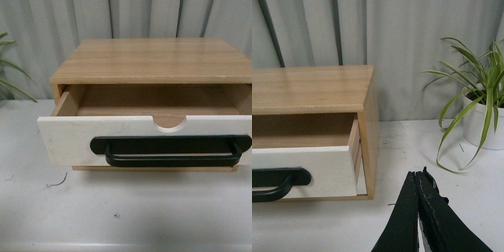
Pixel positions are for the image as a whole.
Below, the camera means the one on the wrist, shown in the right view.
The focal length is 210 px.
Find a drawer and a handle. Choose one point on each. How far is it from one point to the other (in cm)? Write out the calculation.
Drawer: at (321, 165), depth ≈ 25.3 cm
Handle: at (260, 184), depth ≈ 26.3 cm
Difference across the image ≈ 8.5 cm
Depth difference = 26.3 − 25.3 = 1.0 cm
Straight-line distance = √(difference across the image² + depth difference²) = √(8.5² + 1.0²) = 8.6 cm
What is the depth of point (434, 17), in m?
0.54
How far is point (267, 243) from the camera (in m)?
0.36
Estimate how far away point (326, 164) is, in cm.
25.2
